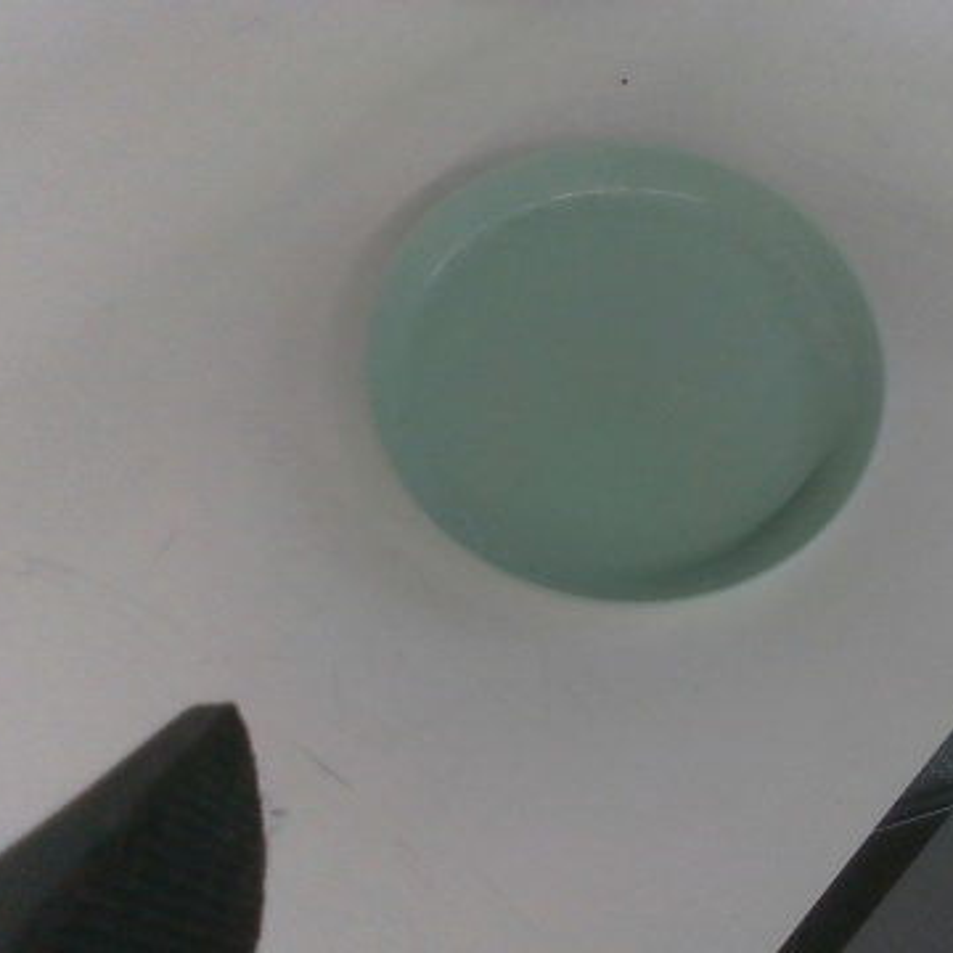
Q: Width of the green bowl greater than 11 centimeters?
A) Yes
B) No
A: A
Q: Work out how far the green bowl is from the camera's viewpoint.
A) 44.6 centimeters
B) 96.0 centimeters
A: A
